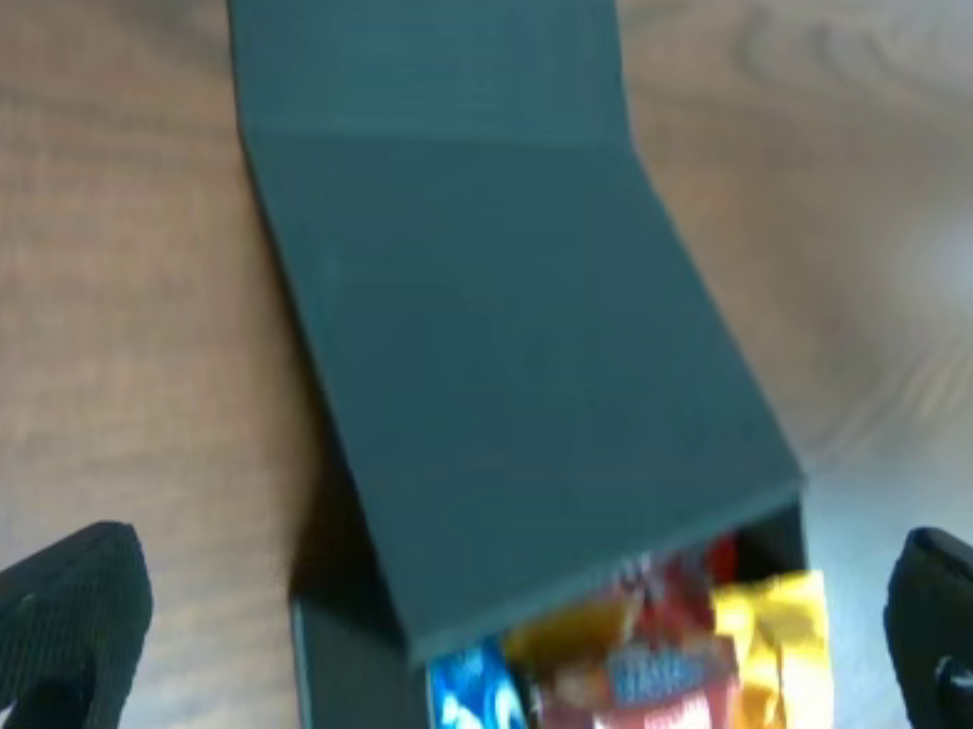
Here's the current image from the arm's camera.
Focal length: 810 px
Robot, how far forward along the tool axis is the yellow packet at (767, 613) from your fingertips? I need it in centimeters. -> 15.9cm ahead.
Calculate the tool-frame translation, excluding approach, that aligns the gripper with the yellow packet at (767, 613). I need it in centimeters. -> The sideways and vertical offset from the gripper's axis to the yellow packet at (767, 613) is 10.3cm right and 18.7cm down.
